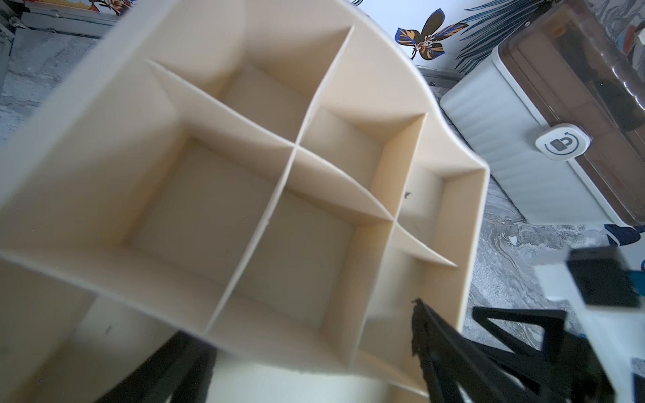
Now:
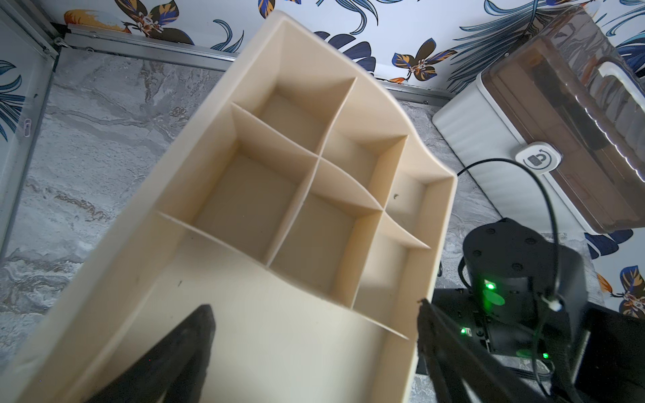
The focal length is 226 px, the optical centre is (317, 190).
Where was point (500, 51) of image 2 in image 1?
[517, 22]
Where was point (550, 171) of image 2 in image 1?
[576, 157]
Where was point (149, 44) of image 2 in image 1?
hidden
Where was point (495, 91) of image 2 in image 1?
[514, 66]
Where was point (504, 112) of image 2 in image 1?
[523, 91]
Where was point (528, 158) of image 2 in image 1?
[551, 143]
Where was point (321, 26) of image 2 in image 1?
out of view
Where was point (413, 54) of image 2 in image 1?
[419, 29]
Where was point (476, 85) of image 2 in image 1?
[492, 60]
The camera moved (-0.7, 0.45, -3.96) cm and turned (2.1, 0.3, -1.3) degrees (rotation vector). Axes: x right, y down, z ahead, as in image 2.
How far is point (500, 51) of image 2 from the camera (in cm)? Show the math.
Same point in image 1: (517, 22)
Lens distortion: small, but non-square pixels can throw off triangulation
Depth by eye ≈ 46.3 cm
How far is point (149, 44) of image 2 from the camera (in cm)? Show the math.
Same point in image 1: hidden, so can't triangulate
Depth by eye ≈ 39.5 cm
